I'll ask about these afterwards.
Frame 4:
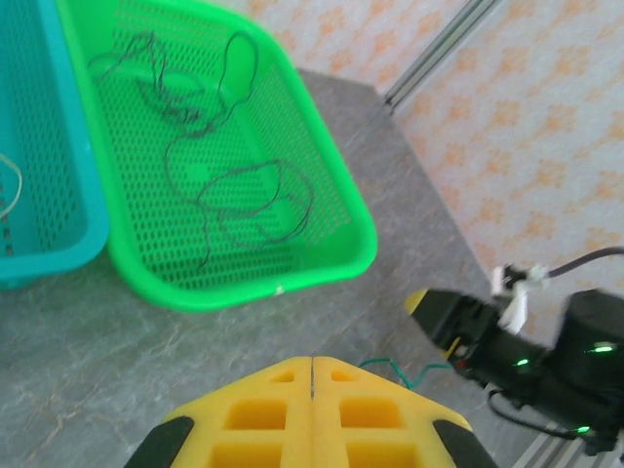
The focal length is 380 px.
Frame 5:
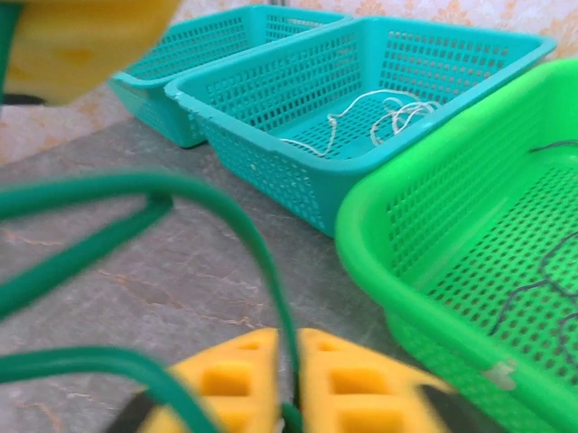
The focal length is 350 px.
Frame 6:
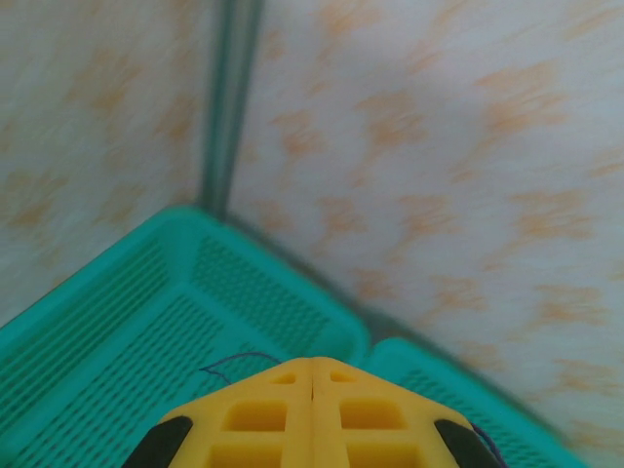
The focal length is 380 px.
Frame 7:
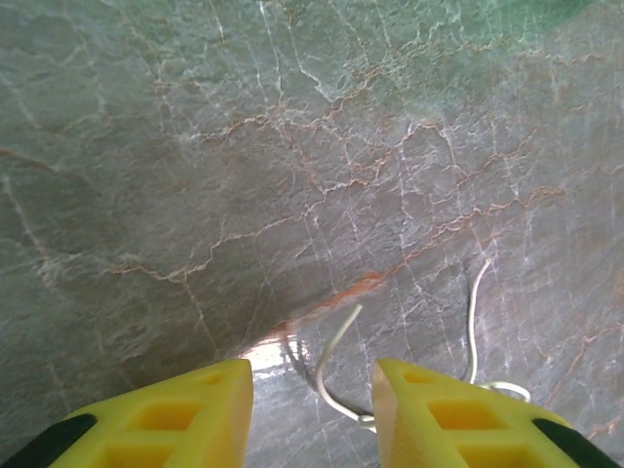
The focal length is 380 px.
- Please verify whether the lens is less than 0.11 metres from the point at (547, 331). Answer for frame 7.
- no
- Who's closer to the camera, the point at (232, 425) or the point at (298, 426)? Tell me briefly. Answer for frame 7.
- The point at (232, 425) is closer to the camera.
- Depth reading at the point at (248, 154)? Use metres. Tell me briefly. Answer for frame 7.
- It's 0.095 metres away.
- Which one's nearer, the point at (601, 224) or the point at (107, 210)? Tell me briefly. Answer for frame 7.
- The point at (107, 210) is closer to the camera.
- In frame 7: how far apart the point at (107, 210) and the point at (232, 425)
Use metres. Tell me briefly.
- Just about 0.051 metres.
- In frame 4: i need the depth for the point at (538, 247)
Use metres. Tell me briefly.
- 0.701 metres from the camera.
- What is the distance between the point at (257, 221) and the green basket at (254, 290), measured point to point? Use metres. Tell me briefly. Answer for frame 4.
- That's roughly 0.171 metres.
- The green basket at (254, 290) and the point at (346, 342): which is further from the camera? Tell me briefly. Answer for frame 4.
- Farther: the point at (346, 342)
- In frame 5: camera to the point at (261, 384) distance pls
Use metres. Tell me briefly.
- I'd say 0.065 metres.
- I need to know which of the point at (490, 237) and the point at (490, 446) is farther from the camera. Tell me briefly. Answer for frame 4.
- The point at (490, 237) is the farther one.
